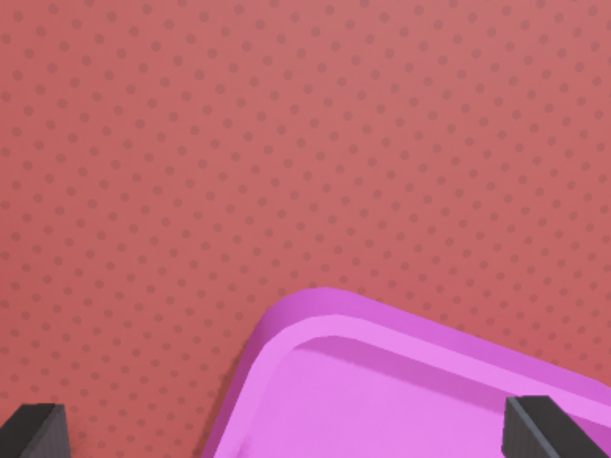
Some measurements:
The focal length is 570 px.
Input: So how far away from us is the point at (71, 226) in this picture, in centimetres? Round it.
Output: Around 21 centimetres.
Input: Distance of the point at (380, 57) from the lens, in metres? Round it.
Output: Roughly 0.20 metres.
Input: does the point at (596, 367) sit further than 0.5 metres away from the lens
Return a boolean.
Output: false
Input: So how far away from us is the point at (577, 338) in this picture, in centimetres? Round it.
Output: About 24 centimetres from the camera.
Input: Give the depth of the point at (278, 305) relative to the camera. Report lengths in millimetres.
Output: The depth is 220 millimetres.
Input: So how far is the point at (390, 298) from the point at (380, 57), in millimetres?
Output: Roughly 92 millimetres.
